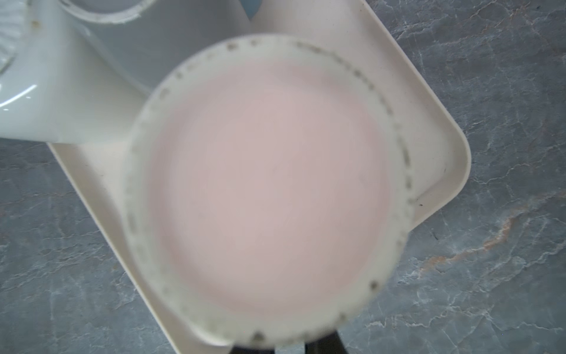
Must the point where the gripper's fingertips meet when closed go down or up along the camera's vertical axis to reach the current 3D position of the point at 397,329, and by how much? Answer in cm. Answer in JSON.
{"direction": "down", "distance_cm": 6.6}

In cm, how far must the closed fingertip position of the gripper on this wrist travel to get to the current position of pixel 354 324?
10.5

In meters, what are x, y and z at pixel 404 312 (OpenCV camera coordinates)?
(0.094, 0.105, 0.159)

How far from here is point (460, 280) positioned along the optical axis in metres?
0.158

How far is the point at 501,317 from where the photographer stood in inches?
6.12

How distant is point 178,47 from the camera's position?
0.082 metres

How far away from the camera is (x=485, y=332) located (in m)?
0.155

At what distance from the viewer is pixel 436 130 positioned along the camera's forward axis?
0.161m

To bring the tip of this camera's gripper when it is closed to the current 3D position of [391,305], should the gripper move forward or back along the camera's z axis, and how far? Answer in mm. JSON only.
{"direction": "forward", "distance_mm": 64}

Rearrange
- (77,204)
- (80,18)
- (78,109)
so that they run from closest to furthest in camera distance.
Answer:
(80,18), (78,109), (77,204)

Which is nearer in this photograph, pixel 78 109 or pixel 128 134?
pixel 78 109

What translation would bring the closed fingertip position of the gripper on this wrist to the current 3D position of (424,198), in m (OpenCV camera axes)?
(0.109, -0.031, 0.064)

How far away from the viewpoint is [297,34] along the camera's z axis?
170 mm

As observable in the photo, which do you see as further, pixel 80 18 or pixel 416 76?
pixel 416 76

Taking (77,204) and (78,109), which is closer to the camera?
(78,109)

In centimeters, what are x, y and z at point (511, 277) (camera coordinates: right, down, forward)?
(17.7, 7.8, 15.7)

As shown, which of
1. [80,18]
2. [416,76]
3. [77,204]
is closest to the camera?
[80,18]

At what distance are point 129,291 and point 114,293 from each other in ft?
0.044

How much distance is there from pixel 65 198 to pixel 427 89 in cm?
31.8

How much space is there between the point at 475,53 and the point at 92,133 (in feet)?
0.964

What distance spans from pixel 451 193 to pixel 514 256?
2.96 inches

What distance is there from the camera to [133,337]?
16.8 cm

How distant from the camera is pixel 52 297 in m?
0.173

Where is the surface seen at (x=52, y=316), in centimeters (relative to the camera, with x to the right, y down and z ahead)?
(-20.3, 11.6, 17.2)

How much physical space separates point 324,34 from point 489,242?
208mm

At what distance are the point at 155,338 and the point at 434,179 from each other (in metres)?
0.261

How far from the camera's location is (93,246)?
17.4 cm
